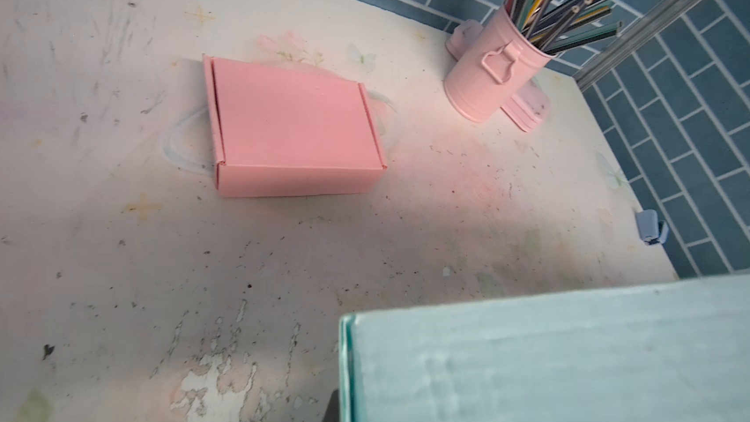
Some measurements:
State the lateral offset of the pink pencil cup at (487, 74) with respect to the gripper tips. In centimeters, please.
right: 18.5 centimeters

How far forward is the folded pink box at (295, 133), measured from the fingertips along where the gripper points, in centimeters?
20.7 centimeters

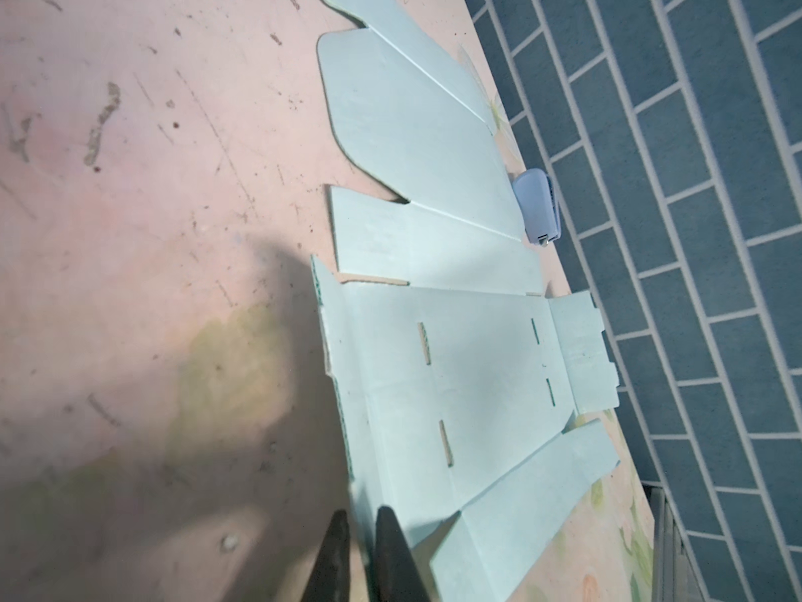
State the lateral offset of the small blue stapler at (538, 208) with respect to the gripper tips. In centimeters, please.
right: 16.5 centimeters

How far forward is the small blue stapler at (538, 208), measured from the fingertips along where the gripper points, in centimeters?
25.5 centimeters

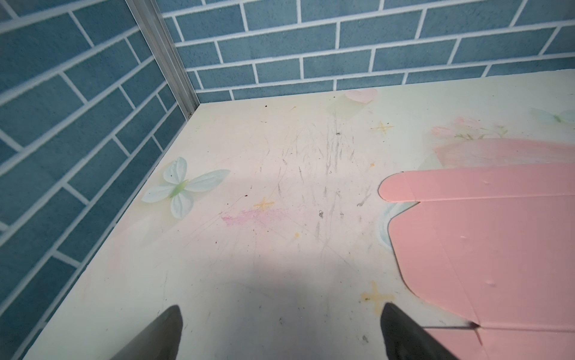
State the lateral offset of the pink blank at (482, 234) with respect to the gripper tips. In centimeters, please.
right: 17.9 centimeters

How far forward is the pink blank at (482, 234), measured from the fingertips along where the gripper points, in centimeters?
8.1 centimeters

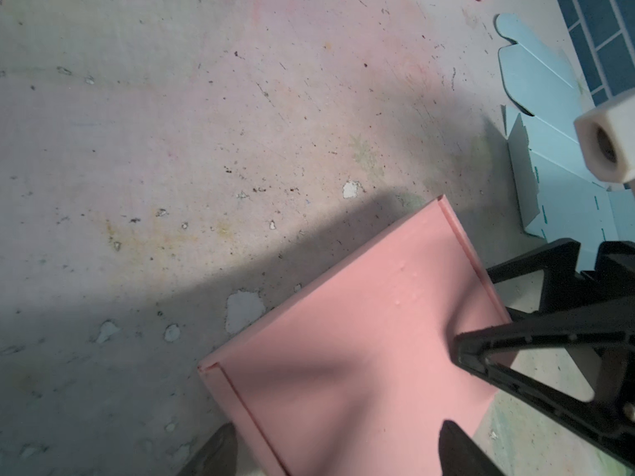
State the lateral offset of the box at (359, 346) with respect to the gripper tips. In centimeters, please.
right: 1.1 centimeters

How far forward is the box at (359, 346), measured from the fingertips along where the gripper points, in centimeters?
3.3 centimeters

